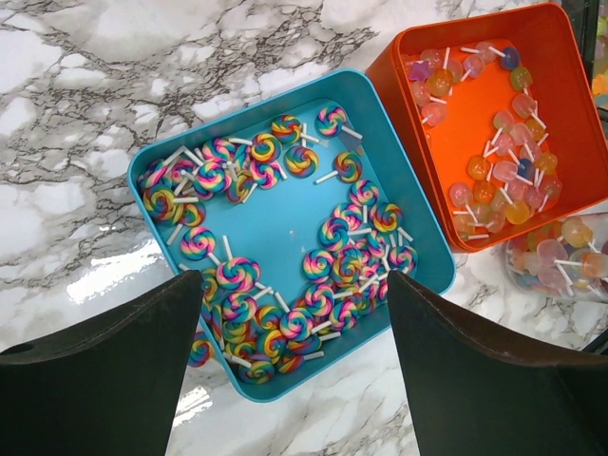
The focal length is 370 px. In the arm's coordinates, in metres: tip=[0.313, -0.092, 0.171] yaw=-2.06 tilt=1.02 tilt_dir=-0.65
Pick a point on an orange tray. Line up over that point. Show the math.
Orange tray: at (535, 32)
Spot straight below the gripper: (252, 278)
Error right in the image ≈ 0.266 m
Error up in the image ≈ 0.233 m
Image right, in the arm's axes = (cos(yaw), sin(yaw)) = (cos(-2.06), sin(-2.06)) = (-0.470, -0.883)
Image up, in the arm's axes = (-sin(yaw), cos(yaw)) = (0.883, -0.470)
Move = error right × image right + error up × image up = 0.266 × (-0.470, -0.883) + 0.233 × (0.883, -0.470) = (0.081, -0.344) m
New position = tip + move = (0.313, -0.092) + (0.081, -0.344) = (0.394, -0.436) m
Distance to move = √(0.081² + (-0.344)²) = 0.353 m
Already lined up (within 0.02 m)? 0.353 ≥ 0.02, so no
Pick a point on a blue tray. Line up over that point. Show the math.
Blue tray: at (271, 230)
Spot straight below the gripper: (252, 278)
Error right in the image ≈ 0.016 m
Error up in the image ≈ 0.038 m
Image right, in the arm's axes = (cos(yaw), sin(yaw)) = (cos(-2.06), sin(-2.06)) = (-0.470, -0.883)
Image up, in the arm's axes = (-sin(yaw), cos(yaw)) = (0.883, -0.470)
Move = error right × image right + error up × image up = 0.016 × (-0.470, -0.883) + 0.038 × (0.883, -0.470) = (0.026, -0.032) m
New position = tip + move = (0.313, -0.092) + (0.026, -0.032) = (0.339, -0.124) m
Distance to move = √(0.026² + (-0.032)²) = 0.041 m
Already lined up (within 0.02 m)? 0.041 ≥ 0.02, so no
